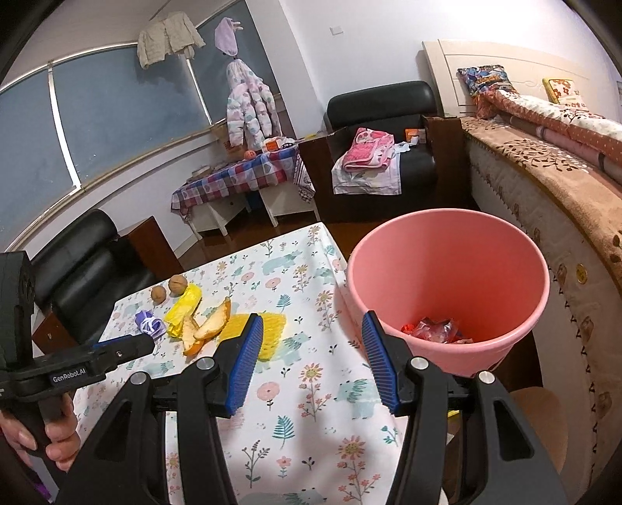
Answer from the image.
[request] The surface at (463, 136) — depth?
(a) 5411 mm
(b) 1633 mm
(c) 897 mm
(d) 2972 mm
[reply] c
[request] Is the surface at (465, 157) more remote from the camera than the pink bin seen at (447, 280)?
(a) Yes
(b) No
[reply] a
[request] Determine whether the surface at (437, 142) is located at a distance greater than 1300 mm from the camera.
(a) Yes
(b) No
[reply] b
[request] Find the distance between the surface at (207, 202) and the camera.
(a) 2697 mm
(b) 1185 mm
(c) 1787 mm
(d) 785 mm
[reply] c
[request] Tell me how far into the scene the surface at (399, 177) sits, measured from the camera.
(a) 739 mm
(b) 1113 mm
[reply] b
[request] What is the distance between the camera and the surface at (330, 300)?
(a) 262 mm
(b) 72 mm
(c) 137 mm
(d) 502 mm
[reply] a
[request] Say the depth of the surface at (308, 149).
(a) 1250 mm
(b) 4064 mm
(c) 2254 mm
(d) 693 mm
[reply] a
